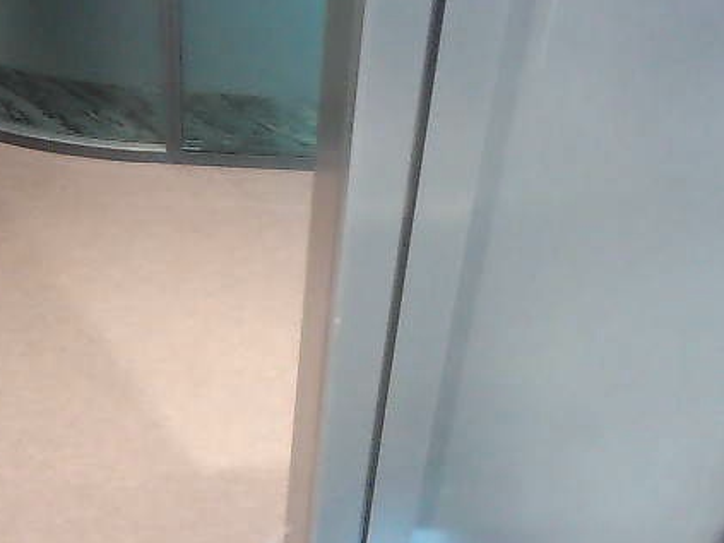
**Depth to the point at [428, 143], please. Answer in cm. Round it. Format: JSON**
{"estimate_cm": 29}

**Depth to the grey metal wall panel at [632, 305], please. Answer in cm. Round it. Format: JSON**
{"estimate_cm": 36}

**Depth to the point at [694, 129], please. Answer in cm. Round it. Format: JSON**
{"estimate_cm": 33}

